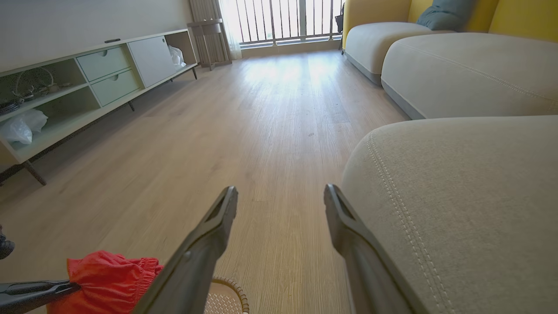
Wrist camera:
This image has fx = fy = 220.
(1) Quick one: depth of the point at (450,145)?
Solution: 11.1 inches
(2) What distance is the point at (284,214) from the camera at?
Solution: 26.9 inches
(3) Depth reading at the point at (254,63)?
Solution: 106.0 inches
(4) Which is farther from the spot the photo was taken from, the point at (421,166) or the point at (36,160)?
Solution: the point at (36,160)
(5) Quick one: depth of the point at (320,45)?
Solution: 115.9 inches
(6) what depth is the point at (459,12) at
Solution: 46.1 inches
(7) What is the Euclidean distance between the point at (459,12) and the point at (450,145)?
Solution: 56.7 inches
